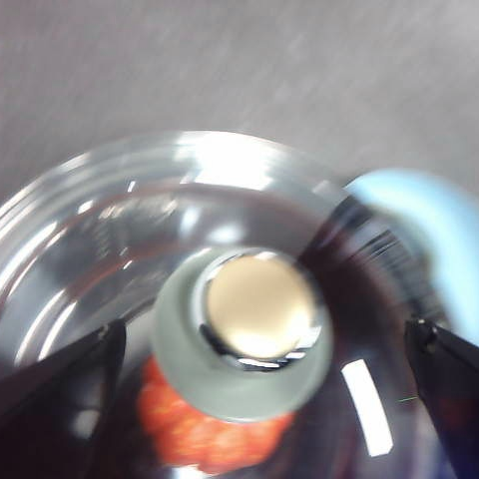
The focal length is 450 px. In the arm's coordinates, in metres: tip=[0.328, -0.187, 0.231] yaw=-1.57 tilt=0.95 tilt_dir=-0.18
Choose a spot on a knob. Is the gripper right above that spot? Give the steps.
Knob: at (244, 333)
Where the gripper would land: (252, 353)
Error right in the image: about -0.003 m
Error up in the image: about 0.006 m
Image right, in the arm's axes = (cos(yaw), sin(yaw)) = (cos(-1.57), sin(-1.57)) = (0.001, -1.000)
Image up, in the arm's axes = (-sin(yaw), cos(yaw)) = (1.000, 0.001)
Move = error right * image right + error up * image up = -0.003 * (0.001, -1.000) + 0.006 * (1.000, 0.001) = (0.006, 0.003) m
New position = tip + move = (0.328, -0.187) + (0.006, 0.003) = (0.334, -0.184) m
Length of the move = sqrt(0.006^2 + 0.003^2) = 0.007 m
Lined up (within 0.02 m)? 0.007 < 0.02, so yes
